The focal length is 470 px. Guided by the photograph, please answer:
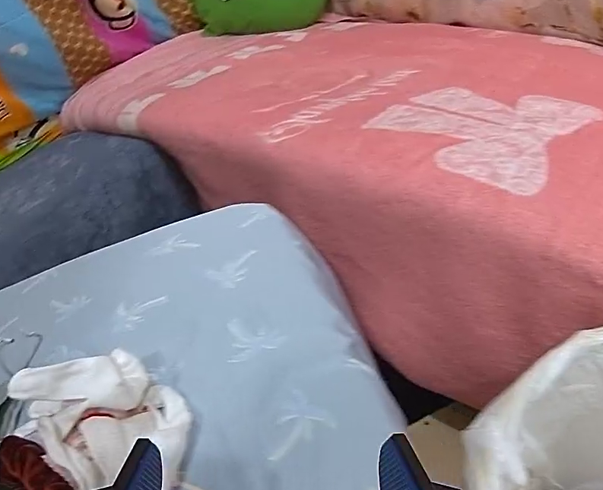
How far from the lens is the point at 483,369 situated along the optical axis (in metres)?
0.412

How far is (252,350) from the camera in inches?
13.01

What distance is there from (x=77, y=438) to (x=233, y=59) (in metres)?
0.807

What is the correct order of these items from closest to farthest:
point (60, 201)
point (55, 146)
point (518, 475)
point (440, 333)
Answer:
point (518, 475) < point (440, 333) < point (60, 201) < point (55, 146)

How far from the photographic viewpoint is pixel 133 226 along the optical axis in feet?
2.488

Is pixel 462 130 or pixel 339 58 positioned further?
pixel 339 58

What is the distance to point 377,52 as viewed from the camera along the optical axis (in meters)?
0.784

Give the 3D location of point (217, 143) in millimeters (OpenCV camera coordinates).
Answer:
(-108, -137, 608)

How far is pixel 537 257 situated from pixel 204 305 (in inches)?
10.66

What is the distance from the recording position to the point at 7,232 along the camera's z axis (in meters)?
0.635

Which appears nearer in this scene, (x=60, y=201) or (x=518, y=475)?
(x=518, y=475)

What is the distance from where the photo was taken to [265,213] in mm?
491

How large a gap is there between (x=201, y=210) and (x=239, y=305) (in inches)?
19.99

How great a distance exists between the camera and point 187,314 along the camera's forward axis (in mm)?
374

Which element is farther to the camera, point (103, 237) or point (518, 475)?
point (103, 237)

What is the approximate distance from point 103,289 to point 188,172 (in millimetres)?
339

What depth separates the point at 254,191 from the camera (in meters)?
0.590

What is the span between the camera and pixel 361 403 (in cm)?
28.0

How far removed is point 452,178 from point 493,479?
10.36 inches

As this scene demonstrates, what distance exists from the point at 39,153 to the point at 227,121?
57.8 cm

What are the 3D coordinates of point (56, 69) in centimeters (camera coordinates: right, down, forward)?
(-53.4, -42.3, 91.5)

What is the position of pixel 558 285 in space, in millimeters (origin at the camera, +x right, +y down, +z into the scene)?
(200, 23, 327)

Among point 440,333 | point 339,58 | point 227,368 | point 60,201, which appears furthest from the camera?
point 339,58
